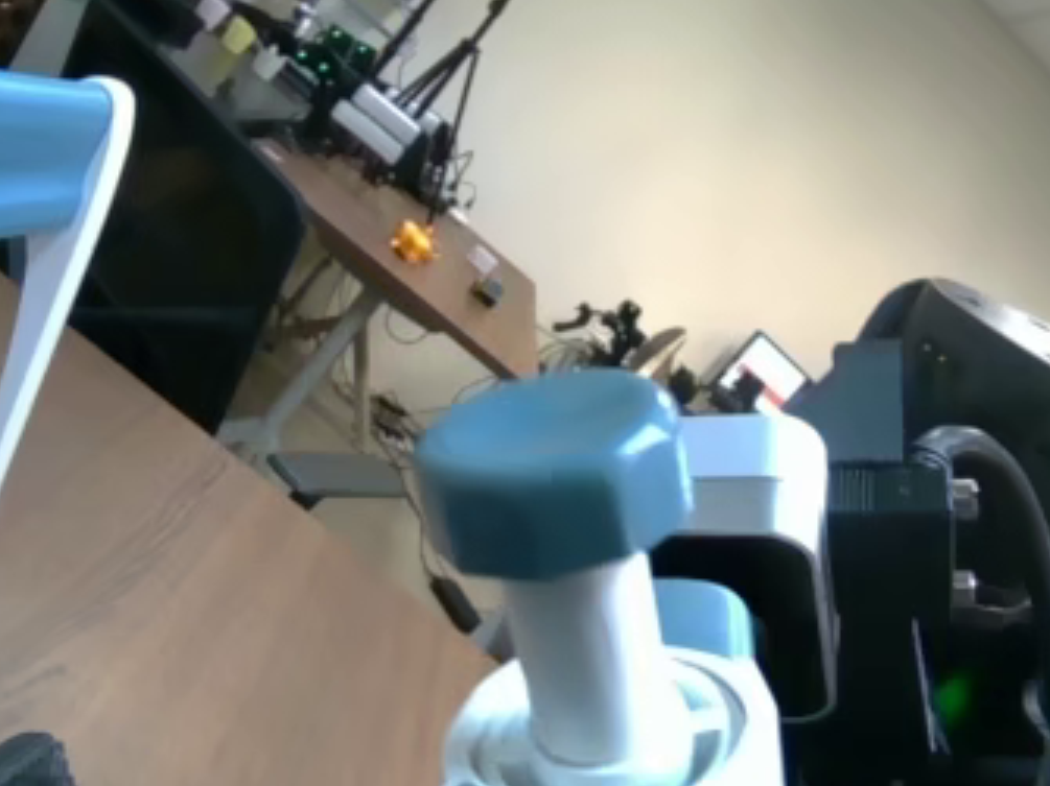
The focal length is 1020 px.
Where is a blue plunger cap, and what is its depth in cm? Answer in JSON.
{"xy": [553, 483], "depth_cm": 6.5}
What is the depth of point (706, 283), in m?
3.61
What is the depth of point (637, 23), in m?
3.36
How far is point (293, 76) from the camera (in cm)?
216.4
